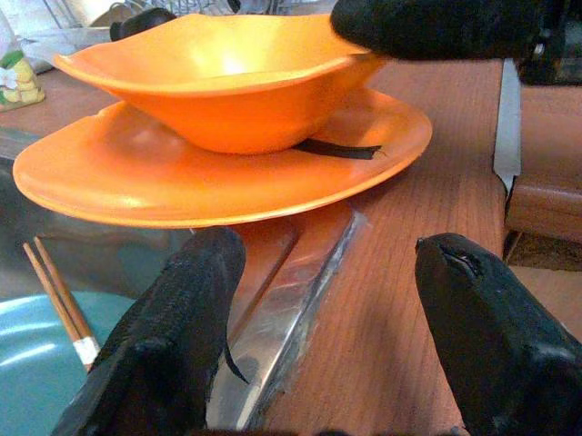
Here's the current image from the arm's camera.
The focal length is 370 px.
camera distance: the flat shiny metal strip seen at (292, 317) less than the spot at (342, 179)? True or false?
True
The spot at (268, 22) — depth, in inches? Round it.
11 in
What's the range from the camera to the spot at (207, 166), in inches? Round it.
8 in
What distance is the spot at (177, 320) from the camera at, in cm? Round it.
6 cm
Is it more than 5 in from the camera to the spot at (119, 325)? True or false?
False
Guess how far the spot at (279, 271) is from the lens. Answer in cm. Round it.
16 cm
